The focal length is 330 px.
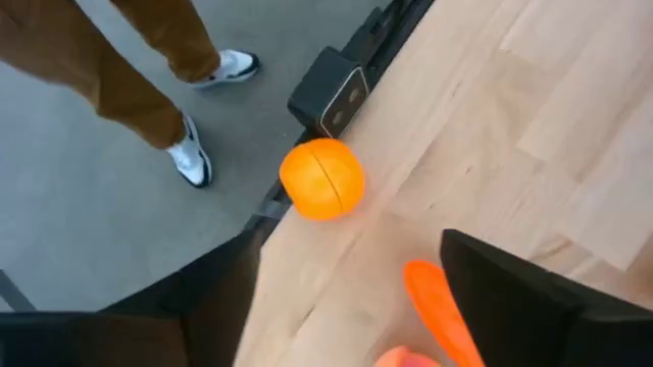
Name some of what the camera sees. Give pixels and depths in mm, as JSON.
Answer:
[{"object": "dark frame rail", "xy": [392, 41], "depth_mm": 245}, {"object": "carrot", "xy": [439, 307], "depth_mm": 186}, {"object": "orange ball", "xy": [323, 177], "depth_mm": 196}]

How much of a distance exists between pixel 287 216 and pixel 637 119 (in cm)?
23.7

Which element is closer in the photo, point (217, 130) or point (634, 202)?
point (634, 202)

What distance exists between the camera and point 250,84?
1.227 m

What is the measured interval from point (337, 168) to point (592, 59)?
0.608 ft

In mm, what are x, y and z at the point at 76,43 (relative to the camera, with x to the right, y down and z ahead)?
(-475, -271, 625)

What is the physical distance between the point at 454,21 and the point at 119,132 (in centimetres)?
142.0

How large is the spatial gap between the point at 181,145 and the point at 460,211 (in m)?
1.086

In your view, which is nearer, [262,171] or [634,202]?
[634,202]

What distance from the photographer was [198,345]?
6.4 centimetres

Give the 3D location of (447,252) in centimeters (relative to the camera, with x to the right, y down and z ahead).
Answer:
(3.8, 2.1, 10.3)

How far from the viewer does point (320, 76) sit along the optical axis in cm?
19.6

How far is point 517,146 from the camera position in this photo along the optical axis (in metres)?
0.220

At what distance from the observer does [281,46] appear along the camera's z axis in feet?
4.008

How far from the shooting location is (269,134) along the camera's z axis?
1186 mm

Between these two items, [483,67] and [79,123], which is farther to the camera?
[79,123]

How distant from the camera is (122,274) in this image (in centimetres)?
124.2

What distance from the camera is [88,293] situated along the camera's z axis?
1267 mm
